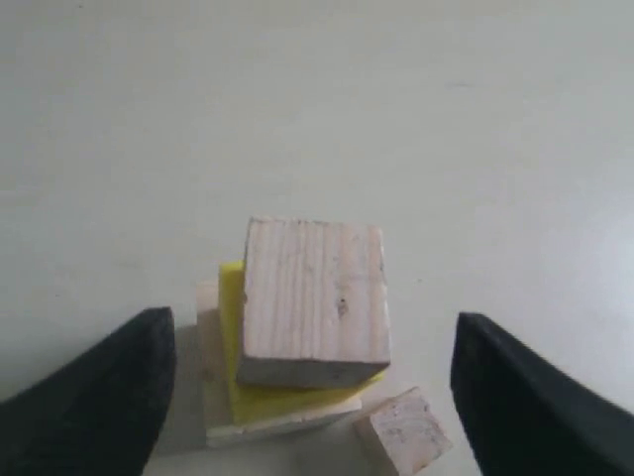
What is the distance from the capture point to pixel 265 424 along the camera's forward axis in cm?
24.4

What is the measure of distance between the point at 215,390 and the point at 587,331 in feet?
1.015

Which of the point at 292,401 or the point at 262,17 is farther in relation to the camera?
the point at 262,17

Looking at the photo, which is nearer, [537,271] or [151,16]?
[537,271]

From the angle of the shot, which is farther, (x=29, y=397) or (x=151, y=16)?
(x=151, y=16)

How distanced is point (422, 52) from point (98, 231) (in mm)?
364

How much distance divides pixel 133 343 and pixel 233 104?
366mm

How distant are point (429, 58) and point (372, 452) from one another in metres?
0.384

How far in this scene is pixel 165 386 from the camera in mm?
112

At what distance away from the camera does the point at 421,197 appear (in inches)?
16.83

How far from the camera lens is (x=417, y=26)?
21.01 inches

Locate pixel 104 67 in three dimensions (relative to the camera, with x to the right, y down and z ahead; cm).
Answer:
(-18.3, -12.8, 42.7)

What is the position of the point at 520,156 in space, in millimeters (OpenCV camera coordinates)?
(198, -57, 473)

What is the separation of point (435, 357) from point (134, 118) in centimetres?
30.7

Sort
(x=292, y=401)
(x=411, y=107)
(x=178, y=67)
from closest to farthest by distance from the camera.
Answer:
(x=292, y=401) → (x=178, y=67) → (x=411, y=107)

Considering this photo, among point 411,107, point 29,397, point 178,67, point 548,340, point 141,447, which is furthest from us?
point 411,107

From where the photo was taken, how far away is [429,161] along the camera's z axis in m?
0.448

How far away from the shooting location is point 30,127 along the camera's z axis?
38.7 cm

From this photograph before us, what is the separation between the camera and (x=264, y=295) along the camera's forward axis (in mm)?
162

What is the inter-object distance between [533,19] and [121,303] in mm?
543

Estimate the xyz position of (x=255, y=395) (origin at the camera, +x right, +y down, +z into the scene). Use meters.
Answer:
(-0.024, 0.071, 0.194)

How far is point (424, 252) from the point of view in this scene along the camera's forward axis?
0.403 m

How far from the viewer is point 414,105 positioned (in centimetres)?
47.8
